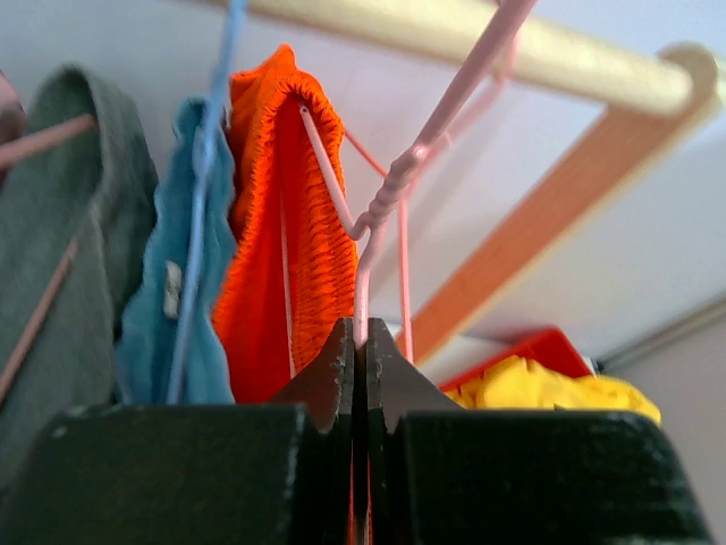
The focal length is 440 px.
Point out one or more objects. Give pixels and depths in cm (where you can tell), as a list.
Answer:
- pink hanger (391, 192)
- wooden rail (545, 45): 19.3 cm

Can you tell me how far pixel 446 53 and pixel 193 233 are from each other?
0.580ft

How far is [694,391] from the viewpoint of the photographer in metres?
0.816

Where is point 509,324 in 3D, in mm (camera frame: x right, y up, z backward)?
(269, -90, -834)

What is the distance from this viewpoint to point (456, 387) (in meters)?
0.698

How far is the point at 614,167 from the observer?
289 mm

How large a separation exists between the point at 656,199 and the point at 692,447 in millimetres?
517

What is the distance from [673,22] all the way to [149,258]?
1.572 feet

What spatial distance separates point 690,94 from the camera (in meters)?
0.244

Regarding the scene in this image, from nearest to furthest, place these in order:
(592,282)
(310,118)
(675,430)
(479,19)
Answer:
(479,19), (310,118), (592,282), (675,430)

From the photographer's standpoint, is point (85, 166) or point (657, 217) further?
point (657, 217)

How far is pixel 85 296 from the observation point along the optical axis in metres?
0.222

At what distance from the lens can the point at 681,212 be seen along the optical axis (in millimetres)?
600

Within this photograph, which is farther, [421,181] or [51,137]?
[421,181]

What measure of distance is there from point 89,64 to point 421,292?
52.1 centimetres

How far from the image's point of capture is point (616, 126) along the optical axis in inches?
11.24

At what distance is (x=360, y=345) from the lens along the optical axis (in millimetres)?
118

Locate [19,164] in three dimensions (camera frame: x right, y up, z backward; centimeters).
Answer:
(-21.8, 7.0, -27.5)
